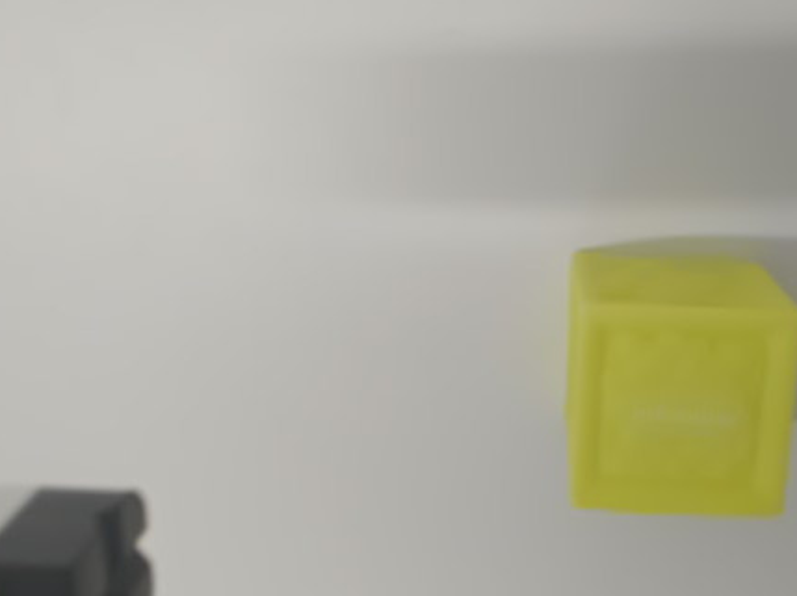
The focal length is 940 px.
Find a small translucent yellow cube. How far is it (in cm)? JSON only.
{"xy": [682, 340], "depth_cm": 22.7}
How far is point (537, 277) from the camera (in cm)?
27.4
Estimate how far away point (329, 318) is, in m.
0.279
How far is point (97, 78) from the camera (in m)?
0.261
